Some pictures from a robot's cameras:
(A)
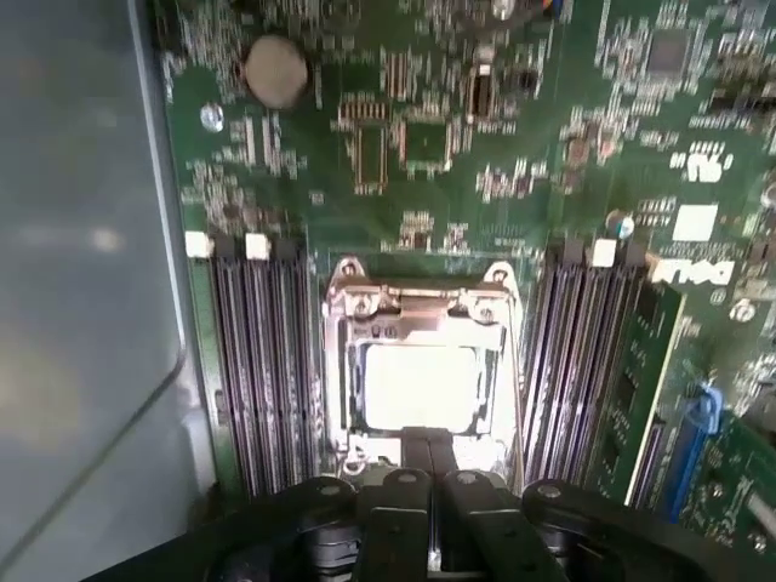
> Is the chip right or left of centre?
right
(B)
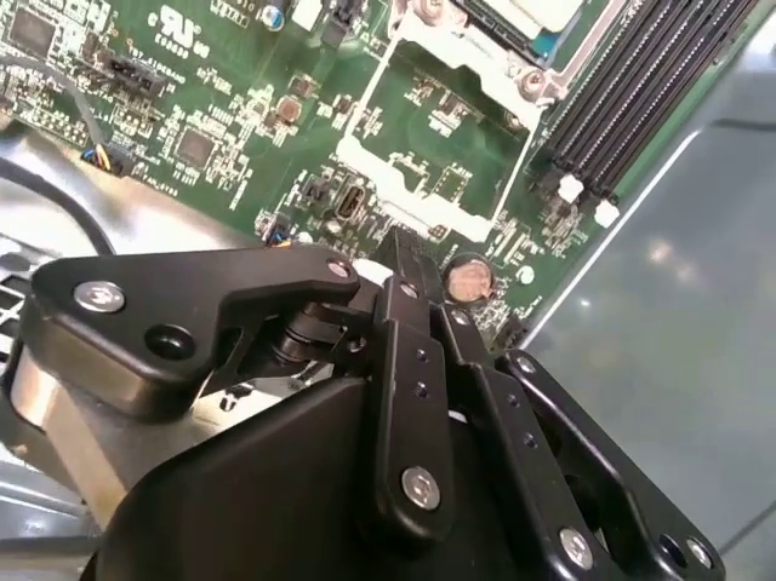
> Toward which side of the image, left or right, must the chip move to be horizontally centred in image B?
right
